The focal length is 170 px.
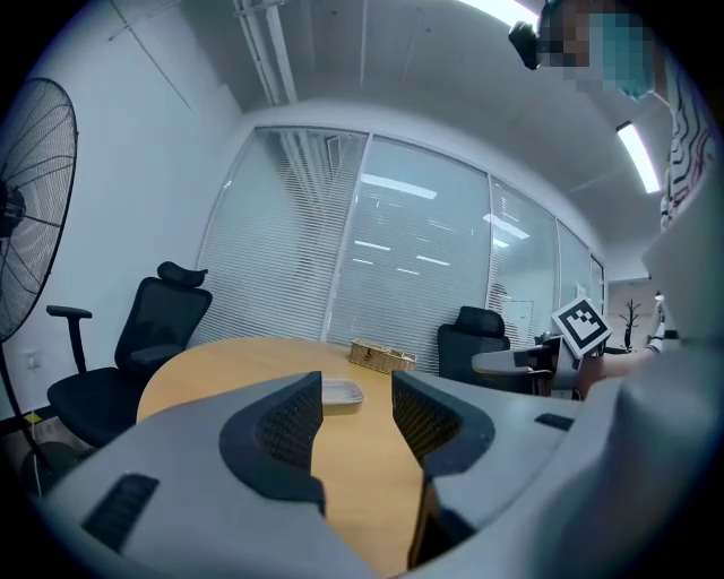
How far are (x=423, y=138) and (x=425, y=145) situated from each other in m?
0.121

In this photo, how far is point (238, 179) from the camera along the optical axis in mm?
1129

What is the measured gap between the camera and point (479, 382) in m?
0.948

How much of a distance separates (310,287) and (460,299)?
1.079 meters

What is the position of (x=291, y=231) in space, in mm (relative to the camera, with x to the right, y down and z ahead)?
(-497, -411, 1117)

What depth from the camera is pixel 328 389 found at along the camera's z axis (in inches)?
17.83

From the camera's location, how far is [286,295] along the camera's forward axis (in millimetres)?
1085

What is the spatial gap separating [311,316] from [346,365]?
453 mm

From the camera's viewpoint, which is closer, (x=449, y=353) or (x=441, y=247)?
(x=449, y=353)

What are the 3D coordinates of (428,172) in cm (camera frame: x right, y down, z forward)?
(55.2, -98.0, 121.3)

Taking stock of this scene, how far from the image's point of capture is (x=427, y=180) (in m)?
1.206

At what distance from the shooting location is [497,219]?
1.238 m

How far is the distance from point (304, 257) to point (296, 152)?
3.175 ft

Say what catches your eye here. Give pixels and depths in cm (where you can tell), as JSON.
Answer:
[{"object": "tabletop", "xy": [350, 452]}, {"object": "tray", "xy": [341, 390], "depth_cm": 45.8}]

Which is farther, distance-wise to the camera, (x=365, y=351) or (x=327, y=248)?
(x=327, y=248)

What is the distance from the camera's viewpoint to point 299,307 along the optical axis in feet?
3.557

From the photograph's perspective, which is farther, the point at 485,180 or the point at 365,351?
the point at 485,180

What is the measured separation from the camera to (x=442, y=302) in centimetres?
115.4
